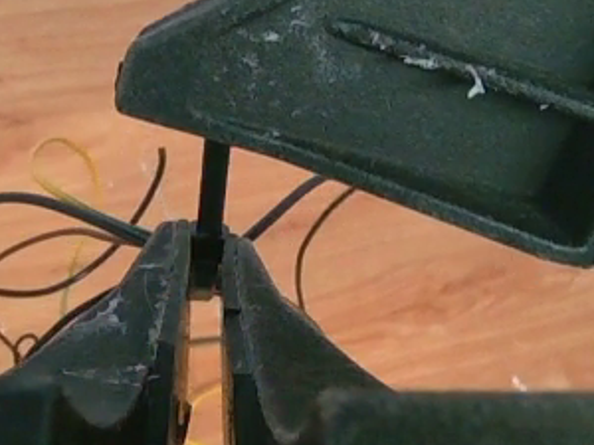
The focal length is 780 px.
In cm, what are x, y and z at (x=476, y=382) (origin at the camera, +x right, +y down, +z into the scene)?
(10.9, 9.8, 50.5)

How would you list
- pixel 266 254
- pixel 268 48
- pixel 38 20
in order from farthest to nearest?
pixel 38 20, pixel 266 254, pixel 268 48

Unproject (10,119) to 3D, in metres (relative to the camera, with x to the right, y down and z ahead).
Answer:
(-0.202, -0.072, 0.523)

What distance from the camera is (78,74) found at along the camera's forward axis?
560 mm

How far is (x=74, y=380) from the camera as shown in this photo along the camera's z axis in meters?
0.078

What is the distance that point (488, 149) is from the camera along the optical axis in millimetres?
134

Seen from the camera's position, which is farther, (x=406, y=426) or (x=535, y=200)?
(x=535, y=200)

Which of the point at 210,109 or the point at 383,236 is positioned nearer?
the point at 210,109

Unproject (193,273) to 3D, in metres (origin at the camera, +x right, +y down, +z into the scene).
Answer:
(-0.016, 0.008, 0.119)

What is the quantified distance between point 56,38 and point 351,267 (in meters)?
0.284

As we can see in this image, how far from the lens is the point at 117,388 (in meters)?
0.077

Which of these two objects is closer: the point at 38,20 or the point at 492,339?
the point at 492,339

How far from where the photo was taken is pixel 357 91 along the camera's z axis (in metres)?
0.127

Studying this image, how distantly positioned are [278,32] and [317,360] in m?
0.056

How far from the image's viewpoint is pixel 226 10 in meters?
0.119

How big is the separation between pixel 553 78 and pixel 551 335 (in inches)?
17.31

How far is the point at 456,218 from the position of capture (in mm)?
128

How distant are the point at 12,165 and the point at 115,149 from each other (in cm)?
7.1

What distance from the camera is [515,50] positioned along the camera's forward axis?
0.127m

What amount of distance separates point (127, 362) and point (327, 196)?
0.473m

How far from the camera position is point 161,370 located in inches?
3.28

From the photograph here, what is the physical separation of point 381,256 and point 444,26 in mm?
420

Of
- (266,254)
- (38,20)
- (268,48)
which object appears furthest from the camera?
(38,20)
